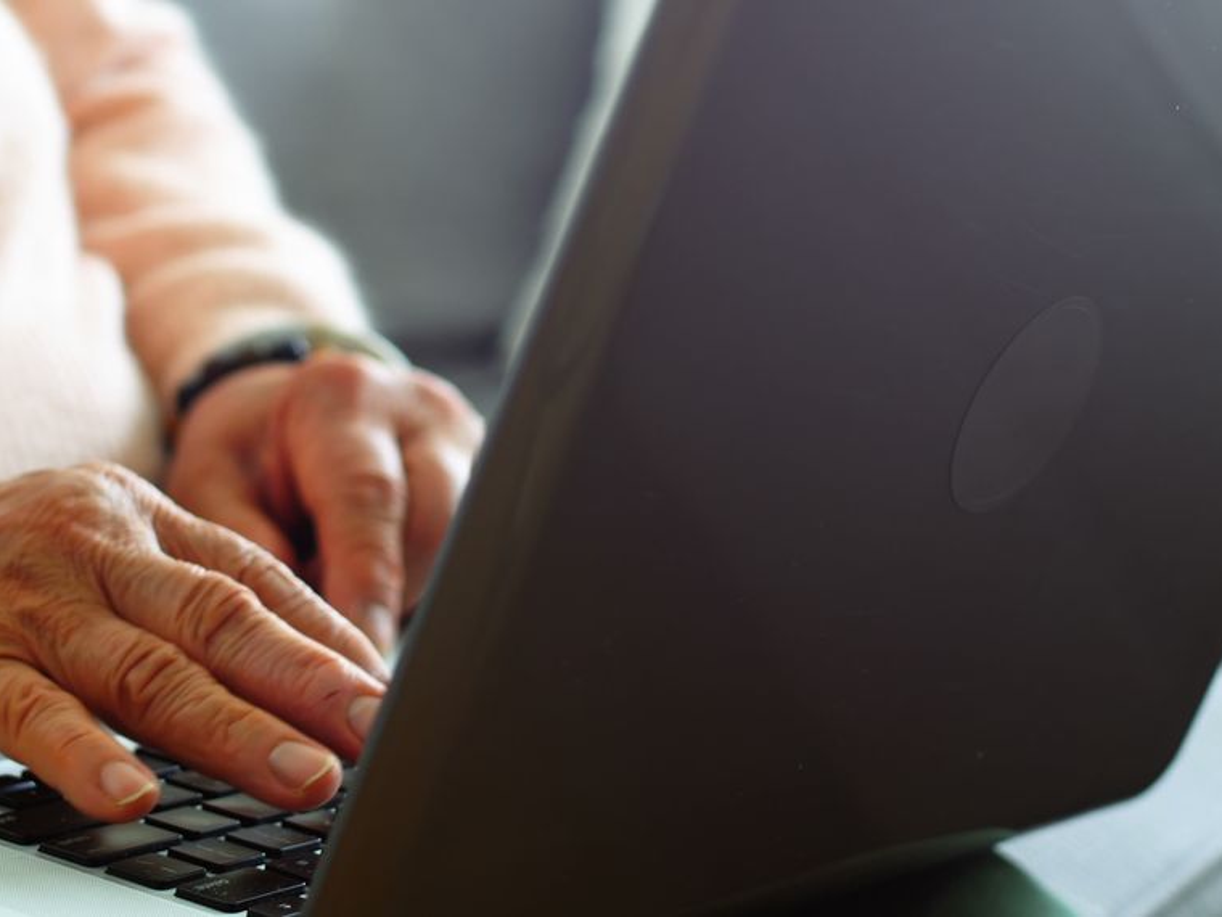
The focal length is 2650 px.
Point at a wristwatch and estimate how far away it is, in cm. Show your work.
Pixel: (280, 353)
Endpoints: (177, 388), (393, 345)
Span in the image = √((393 - 177)² + (388 - 345)²) = 220 px
Actual span ≈ 6.0 cm
Depth = focal length · actual span / span in the image = 2650 · 6.0 / 220 = 72.3 cm
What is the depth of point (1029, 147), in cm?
39.8
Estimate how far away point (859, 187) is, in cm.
37.8
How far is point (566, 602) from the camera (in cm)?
37.4
